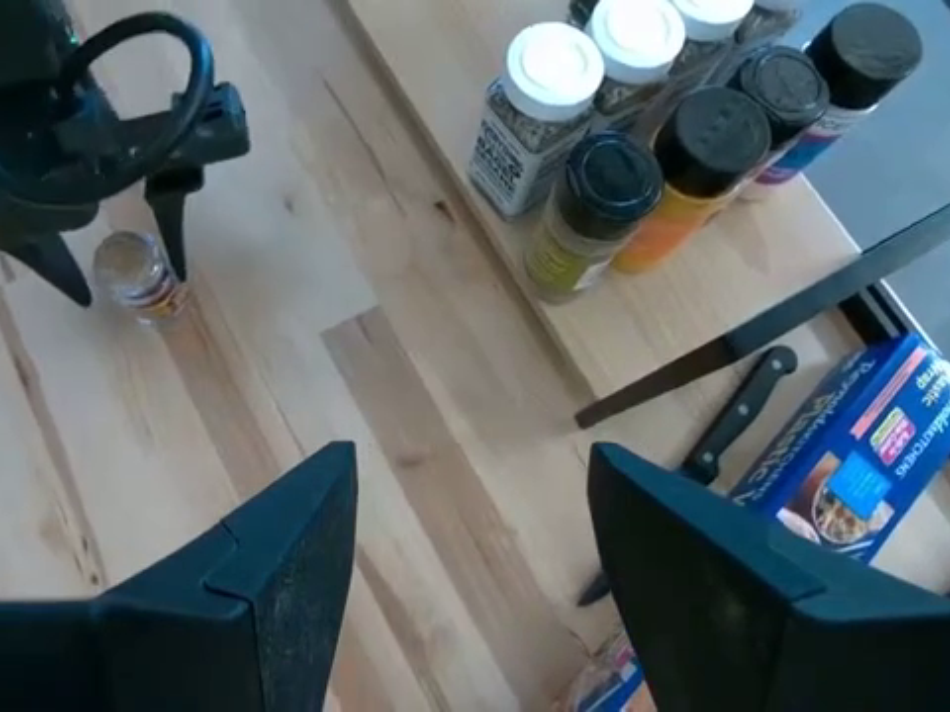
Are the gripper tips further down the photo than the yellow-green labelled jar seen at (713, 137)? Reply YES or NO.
YES.

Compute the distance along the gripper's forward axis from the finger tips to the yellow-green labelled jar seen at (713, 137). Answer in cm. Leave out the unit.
19.9

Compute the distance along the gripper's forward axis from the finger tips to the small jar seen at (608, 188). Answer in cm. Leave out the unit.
18.8

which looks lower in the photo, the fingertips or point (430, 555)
Point (430, 555).

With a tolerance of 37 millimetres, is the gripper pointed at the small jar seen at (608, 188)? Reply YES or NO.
NO.

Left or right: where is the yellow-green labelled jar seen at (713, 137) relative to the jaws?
right

